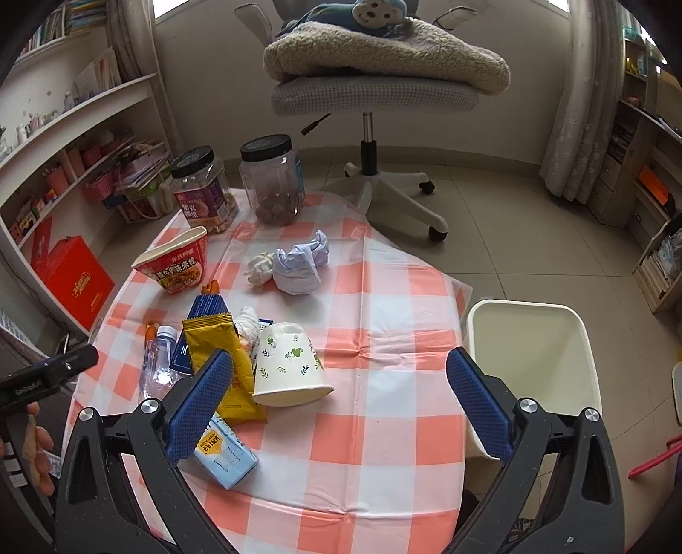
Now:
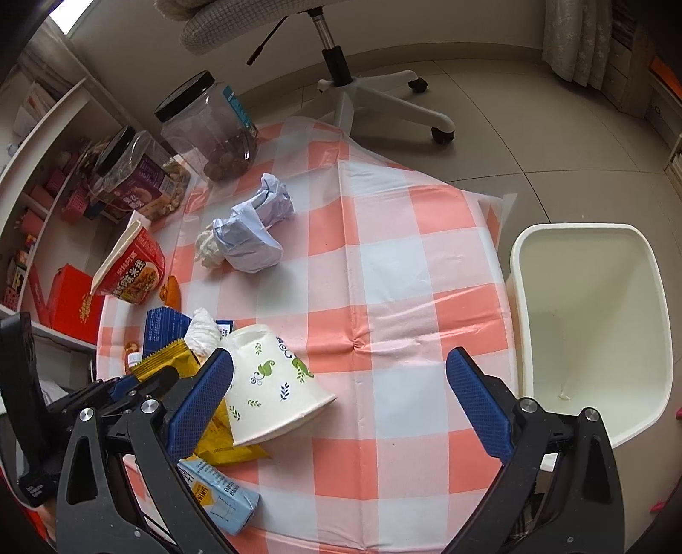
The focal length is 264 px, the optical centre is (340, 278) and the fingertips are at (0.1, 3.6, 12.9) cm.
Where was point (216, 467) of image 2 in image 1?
[229, 424]
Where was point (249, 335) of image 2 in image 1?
[291, 328]
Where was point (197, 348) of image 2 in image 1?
[240, 329]
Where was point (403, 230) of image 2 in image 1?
[399, 290]
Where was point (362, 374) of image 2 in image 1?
[362, 371]
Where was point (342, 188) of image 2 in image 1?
[365, 255]
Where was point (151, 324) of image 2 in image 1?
[200, 305]
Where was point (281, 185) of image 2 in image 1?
[326, 241]
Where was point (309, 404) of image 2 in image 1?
[319, 383]
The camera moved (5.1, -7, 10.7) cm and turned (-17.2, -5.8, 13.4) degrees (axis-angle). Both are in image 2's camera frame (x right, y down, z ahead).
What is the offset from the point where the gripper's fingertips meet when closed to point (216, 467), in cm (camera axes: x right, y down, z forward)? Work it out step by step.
In image 1: (229, 424)
Lens distortion: too large to triangulate
Estimated depth: about 19.7 cm
Right of the camera: about -12.9 cm
Down from the camera: about 19.5 cm
From the fingertips = (right, down, depth) - fingertips = (-12.9, 19.5, 19.7) - (0.1, 3.6, 12.9) = (-13.0, 15.9, 6.8) cm
Between the fingers? no
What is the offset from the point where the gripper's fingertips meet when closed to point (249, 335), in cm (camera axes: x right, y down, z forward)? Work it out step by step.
In image 1: (291, 328)
Lens distortion: small
Corrected for the turn = (291, 328) rotated by (17.2, 5.8, -13.4) degrees = (322, 255)
Disparity in y = 255 - 335 = -80 px
Pixels from centre = 255 - 278 = -23 px
Depth = (focal length * move down - pixels from centre * move ahead) / disparity = (264 * (-7) - (-23) * 10.7) / (-80) = (-1848 - (-246.1)) / (-80) = -1601.9 / (-80) = 20.0 cm
Right of the camera: about -7.4 cm
Down from the camera: about 4.6 cm
From the fingertips = (right, down, depth) - fingertips = (-7.4, 4.6, 20.0) - (0.1, 3.6, 12.9) = (-7.5, 1.0, 7.1) cm
Between the fingers? no
